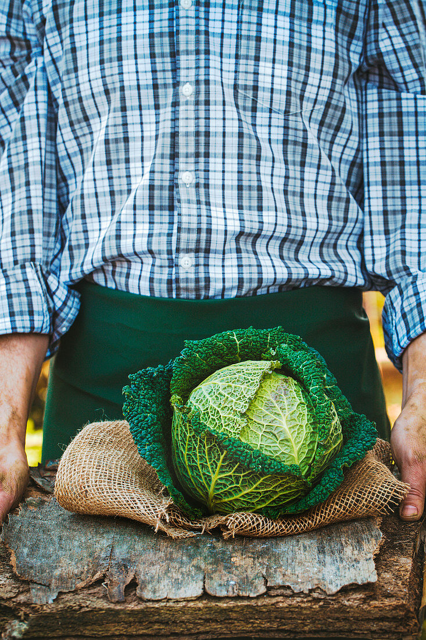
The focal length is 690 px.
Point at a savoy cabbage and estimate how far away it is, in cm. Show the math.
Location: (246, 425)
Edge pixels: (122, 409), (374, 440)
Size in pixels = sqrt((374 - 122)**2 + (440 - 409)**2) = 254 px
Actual size ~ 28.3 cm
Depth = focal length * actual size / size in pixels = 690 * 28.3 / 254 = 76.9 cm
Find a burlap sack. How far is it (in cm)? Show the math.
Location: (144, 500)
Edge pixels: (57, 477), (397, 502)
Size in pixels = sqrt((397 - 57)**2 + (502 - 477)**2) = 341 px
Actual size ~ 38.1 cm
Depth = focal length * actual size / size in pixels = 690 * 38.1 / 341 = 77.1 cm
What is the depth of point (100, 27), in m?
0.953
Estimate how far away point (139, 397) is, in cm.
80.4
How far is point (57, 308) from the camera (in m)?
1.000
